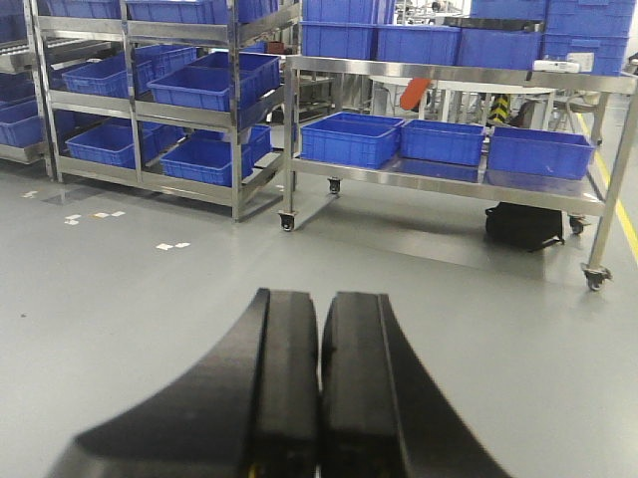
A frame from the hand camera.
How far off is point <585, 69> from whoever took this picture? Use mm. approx. 1965mm
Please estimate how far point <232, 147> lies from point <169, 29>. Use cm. approx. 63.1cm
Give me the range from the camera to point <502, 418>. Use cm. approx. 133.8cm
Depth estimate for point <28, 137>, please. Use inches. approx. 115.0in
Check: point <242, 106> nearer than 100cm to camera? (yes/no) no
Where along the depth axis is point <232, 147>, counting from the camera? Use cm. approx. 240.7cm
